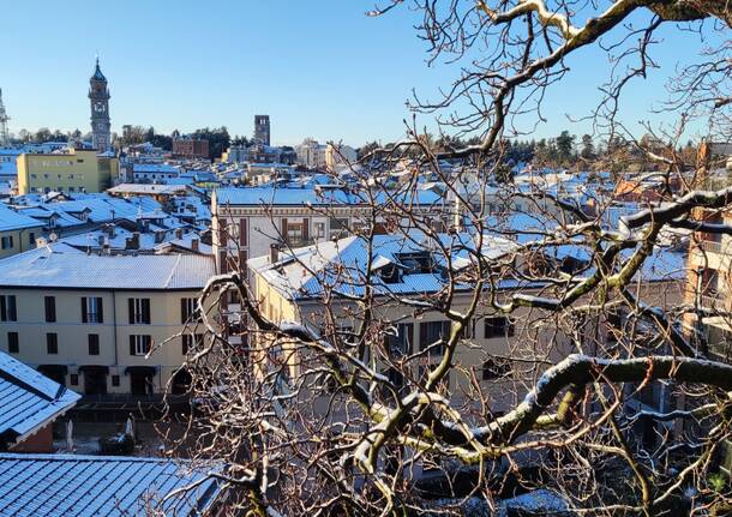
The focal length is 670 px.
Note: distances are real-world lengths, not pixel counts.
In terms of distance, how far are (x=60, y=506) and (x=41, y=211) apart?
39.9 m

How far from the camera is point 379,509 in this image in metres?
4.86

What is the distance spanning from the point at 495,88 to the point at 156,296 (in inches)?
904

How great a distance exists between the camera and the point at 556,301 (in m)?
5.19

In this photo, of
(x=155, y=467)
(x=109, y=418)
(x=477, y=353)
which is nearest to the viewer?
(x=155, y=467)

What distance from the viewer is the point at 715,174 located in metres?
8.69

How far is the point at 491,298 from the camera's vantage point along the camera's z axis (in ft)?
17.2

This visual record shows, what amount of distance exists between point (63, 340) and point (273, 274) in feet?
34.7

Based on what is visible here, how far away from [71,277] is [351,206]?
24004 millimetres

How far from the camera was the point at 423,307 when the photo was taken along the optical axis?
203 inches

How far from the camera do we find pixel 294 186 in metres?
38.0

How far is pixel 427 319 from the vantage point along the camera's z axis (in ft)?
63.6

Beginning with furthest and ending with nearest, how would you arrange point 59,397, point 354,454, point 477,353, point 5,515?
point 477,353 → point 59,397 → point 5,515 → point 354,454

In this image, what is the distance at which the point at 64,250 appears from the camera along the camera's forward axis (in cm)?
3222

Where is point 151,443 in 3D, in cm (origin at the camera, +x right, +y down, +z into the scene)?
(-739, 638, 2323)

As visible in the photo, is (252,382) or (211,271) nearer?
(252,382)

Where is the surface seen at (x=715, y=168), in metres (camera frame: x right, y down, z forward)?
(4.22, -1.09, 8.13)

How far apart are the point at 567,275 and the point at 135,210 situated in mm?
52694

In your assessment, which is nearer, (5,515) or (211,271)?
(5,515)

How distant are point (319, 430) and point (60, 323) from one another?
2403 cm

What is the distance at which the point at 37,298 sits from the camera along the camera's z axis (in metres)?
26.4

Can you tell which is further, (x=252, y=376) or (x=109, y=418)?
(x=109, y=418)

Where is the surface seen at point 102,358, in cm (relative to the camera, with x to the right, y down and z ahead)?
(-1045, 395, 2672)
